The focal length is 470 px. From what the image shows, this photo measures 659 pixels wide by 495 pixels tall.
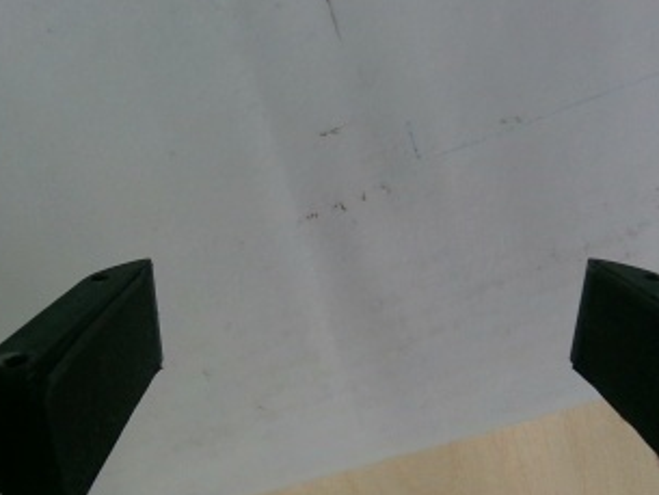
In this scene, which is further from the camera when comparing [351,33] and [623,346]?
[351,33]

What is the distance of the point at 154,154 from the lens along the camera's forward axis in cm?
17.5

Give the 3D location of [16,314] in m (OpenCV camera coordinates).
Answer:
(-0.132, 0.028, 0.194)

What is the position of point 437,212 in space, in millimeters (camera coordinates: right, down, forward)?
(41, -13, 180)

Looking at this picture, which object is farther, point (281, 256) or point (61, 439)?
point (281, 256)

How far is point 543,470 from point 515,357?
72mm

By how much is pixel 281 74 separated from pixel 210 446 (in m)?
0.161

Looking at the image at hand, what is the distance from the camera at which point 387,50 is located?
16.5 cm

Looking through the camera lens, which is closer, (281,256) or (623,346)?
(623,346)

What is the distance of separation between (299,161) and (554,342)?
0.127 m

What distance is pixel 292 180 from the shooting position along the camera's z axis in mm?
177

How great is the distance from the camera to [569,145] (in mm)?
173

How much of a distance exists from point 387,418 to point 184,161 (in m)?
0.136

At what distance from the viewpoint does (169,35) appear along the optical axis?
0.164 meters

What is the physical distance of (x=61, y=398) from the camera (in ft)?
0.203

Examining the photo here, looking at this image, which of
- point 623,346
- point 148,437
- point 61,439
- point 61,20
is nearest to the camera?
point 61,439

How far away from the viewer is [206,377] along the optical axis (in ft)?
0.656

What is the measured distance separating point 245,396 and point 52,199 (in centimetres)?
11.2

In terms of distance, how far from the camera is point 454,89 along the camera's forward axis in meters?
0.168

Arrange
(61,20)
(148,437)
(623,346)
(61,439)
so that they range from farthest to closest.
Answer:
(148,437) → (61,20) → (623,346) → (61,439)

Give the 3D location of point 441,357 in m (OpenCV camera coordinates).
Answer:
(0.047, 0.046, 0.196)

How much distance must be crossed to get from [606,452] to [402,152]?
0.572 feet

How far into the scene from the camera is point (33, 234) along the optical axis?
0.184 metres
